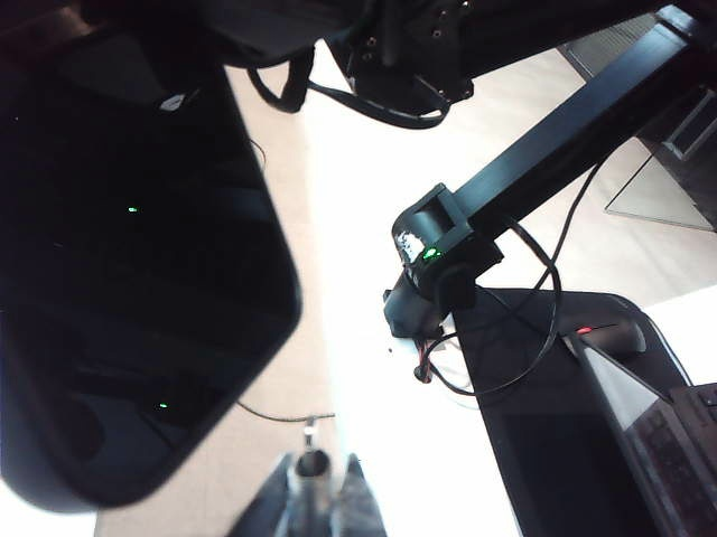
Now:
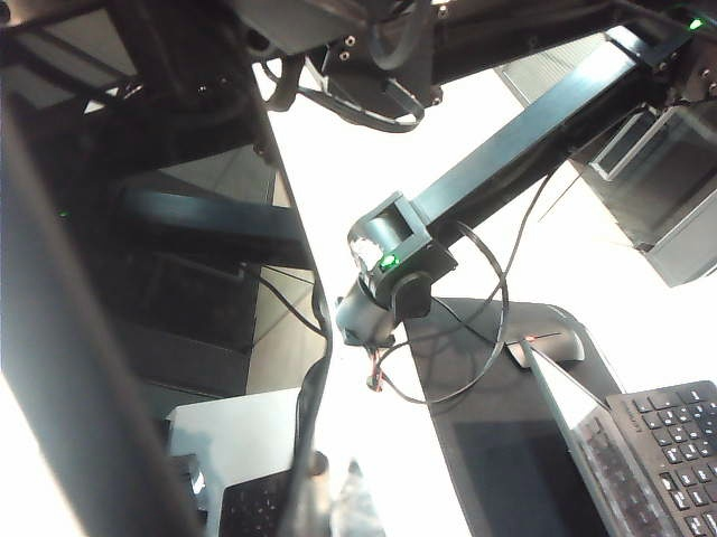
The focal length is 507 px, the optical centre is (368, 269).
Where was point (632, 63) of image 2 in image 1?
[683, 44]
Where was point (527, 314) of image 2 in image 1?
[582, 305]
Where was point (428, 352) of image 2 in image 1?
[477, 344]
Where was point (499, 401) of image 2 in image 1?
[551, 393]
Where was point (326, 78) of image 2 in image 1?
[353, 79]
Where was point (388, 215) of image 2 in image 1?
[430, 208]
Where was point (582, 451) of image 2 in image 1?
[632, 445]
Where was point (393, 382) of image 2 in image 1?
[441, 373]
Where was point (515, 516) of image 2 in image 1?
[567, 509]
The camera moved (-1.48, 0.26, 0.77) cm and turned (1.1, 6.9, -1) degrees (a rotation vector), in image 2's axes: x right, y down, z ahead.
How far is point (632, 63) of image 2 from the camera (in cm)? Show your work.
In image 1: (683, 44)
Lens distortion: small
Corrected for the turn = (683, 44) rotated by (-1.1, -6.9, 1) degrees = (605, 74)
Disparity in x = 605 - 632 = -27 px
Pixels from centre = 605 - 368 = 237 px
Depth = (focal length × move right - pixels from centre × move ahead) / disparity = (507 × (-1.48) - 237 × 0.77) / (-27) = (-750.36 - 182.49) / (-27) = -932.85 / (-27) = 34.6 cm
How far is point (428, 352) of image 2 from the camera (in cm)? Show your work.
In image 1: (477, 344)
Lens distortion: small
Corrected for the turn = (477, 344) rotated by (-1.1, -6.9, 1) degrees = (413, 354)
Disparity in x = 413 - 428 = -15 px
Pixels from centre = 413 - 368 = 45 px
Depth = (focal length × move right - pixels from centre × move ahead) / disparity = (507 × (-1.48) - 45 × 0.77) / (-15) = (-750.36 - 34.65) / (-15) = -785.01 / (-15) = 52.3 cm
